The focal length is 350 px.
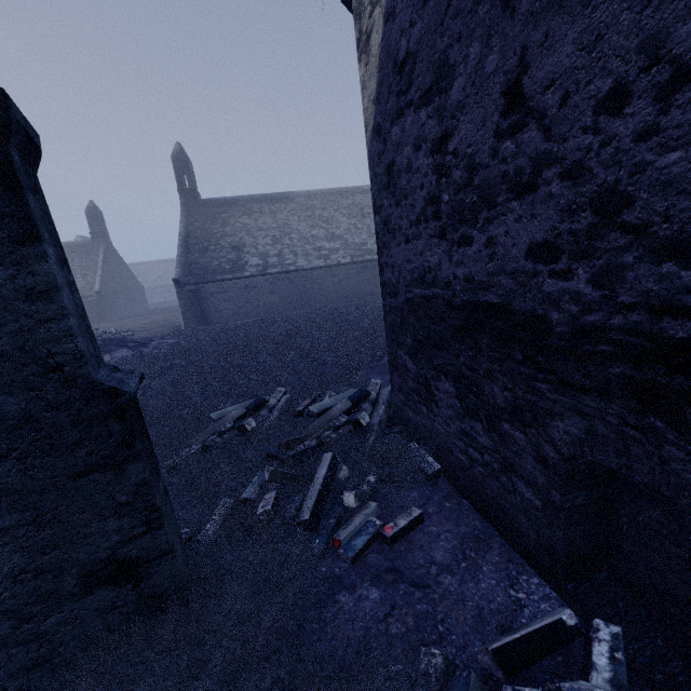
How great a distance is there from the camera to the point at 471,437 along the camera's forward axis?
12.1 ft

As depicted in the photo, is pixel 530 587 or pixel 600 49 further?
pixel 530 587

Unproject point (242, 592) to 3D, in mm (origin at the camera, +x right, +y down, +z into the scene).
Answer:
(-857, 2052, 2873)

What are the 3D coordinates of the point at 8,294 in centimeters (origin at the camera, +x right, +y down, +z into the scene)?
(-201, -31, 206)

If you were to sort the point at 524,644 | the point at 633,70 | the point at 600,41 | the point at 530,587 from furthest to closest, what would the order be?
the point at 530,587, the point at 524,644, the point at 600,41, the point at 633,70

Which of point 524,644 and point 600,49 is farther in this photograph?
point 524,644

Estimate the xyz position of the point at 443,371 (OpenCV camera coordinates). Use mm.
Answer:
(1131, 306, 4000)

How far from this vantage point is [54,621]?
7.99ft

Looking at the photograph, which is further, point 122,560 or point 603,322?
point 122,560

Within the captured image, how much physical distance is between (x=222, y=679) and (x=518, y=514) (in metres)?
2.66

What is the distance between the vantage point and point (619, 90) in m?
1.69

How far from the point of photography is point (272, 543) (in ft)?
10.5

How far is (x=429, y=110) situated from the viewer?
3303mm

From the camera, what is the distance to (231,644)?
8.18ft

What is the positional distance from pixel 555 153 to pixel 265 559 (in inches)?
155

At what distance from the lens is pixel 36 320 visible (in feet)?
7.02

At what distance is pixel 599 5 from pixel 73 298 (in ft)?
11.7

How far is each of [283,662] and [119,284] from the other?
157ft

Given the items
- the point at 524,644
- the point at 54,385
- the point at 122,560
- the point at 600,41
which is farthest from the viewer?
the point at 122,560

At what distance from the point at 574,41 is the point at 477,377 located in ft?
8.04

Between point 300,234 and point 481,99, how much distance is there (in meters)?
24.3

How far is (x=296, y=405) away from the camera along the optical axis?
6688 mm

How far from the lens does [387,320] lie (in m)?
5.55
